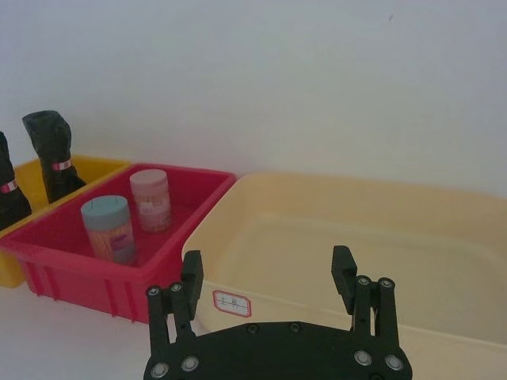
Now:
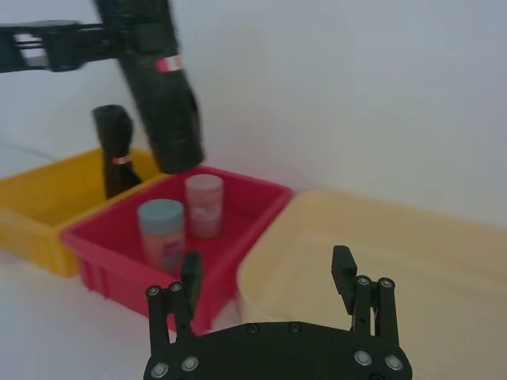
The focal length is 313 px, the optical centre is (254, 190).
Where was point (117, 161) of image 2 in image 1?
[57, 167]
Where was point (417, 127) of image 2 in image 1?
[337, 103]
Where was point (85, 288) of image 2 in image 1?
[33, 294]
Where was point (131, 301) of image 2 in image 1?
[84, 297]
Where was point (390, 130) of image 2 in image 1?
[315, 108]
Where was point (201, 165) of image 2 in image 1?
[144, 162]
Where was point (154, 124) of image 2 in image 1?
moved
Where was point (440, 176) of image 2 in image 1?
[363, 146]
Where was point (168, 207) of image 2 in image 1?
[112, 202]
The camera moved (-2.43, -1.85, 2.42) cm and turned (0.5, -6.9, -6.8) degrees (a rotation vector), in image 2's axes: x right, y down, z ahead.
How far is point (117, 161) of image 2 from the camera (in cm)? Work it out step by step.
Match in image 1: (57, 167)
Lens distortion: small
With the camera's turn undone = (57, 167) rotated by (-0.5, 6.9, 6.8) degrees = (110, 152)
Parallax in y = 152 − 161 = -9 px, too small to triangulate
Estimated depth ≈ 44.6 cm
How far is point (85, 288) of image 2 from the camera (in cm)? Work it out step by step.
Match in image 1: (33, 294)
Lens distortion: small
With the camera's turn undone = (33, 294) rotated by (-0.5, 6.9, 6.8) degrees = (75, 266)
Parallax in y = 266 − 288 = -22 px
Pixels from centre = 266 − 190 = 76 px
Depth = (focal length × move down − pixels from centre × move ahead) ÷ parallax = (313 × (-1.85) − 76 × 2.42) ÷ (-22) = (-579.05 − 183.92) ÷ (-22) = -762.97 ÷ (-22) = 34.7 cm
